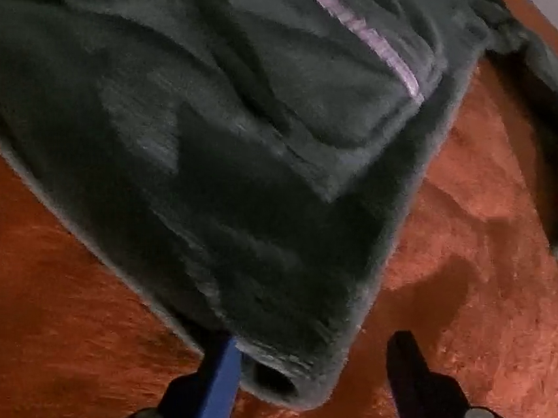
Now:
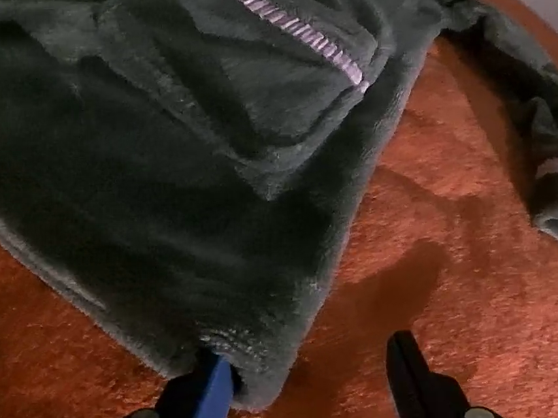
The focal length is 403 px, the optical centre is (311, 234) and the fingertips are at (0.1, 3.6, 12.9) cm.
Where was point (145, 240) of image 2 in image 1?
[206, 228]
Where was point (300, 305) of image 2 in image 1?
[352, 312]
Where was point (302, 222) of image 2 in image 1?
[356, 226]
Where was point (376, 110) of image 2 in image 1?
[428, 124]
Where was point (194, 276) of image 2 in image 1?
[250, 269]
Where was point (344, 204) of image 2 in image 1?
[394, 212]
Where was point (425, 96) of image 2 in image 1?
[467, 115]
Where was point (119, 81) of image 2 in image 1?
[192, 63]
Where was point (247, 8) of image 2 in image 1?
[318, 3]
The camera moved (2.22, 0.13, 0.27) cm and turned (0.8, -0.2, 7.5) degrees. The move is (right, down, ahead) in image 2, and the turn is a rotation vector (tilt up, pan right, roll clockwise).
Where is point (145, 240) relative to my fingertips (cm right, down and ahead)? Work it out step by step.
Match in image 1: (206, 228)
Lens distortion: too large to triangulate
Depth: about 13.5 cm
Right of the camera: about -5.9 cm
Down from the camera: about 0.2 cm
From the fingertips = (right, down, depth) - fingertips = (-5.9, 0.2, 13.5) - (0.1, 3.6, 12.9) = (-6.0, -3.4, 0.6) cm
Would closing now pinch that exact spot? no
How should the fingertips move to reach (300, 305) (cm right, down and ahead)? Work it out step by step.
Match in image 1: (352, 312)
Lens distortion: small
Corrected for the turn = (352, 312) rotated by (-0.8, 0.2, -7.5) degrees = (364, 312)
Shift in x = 364 - 300 = 64 px
Pixels from centre = 364 - 311 = 53 px
Depth = (focal length * move right - pixels from centre * move ahead) / shift = (403 * 2.22 - 53 * 0.27) / 64 = (894.66 - 14.31) / 64 = 880.35 / 64 = 13.8 cm
Right of the camera = (x - centre x) * depth / focal length = (300 - 311) * 13.8 / 403 = -0.4 cm
Down from the camera = (y - centre y) * depth / focal length = (305 - 234) * 13.8 / 403 = 2.4 cm
From the fingertips = (right, down, depth) - fingertips = (-0.4, 2.4, 13.8) - (0.1, 3.6, 12.9) = (-0.5, -1.2, 0.9) cm
Would closing now pinch that exact spot? maybe
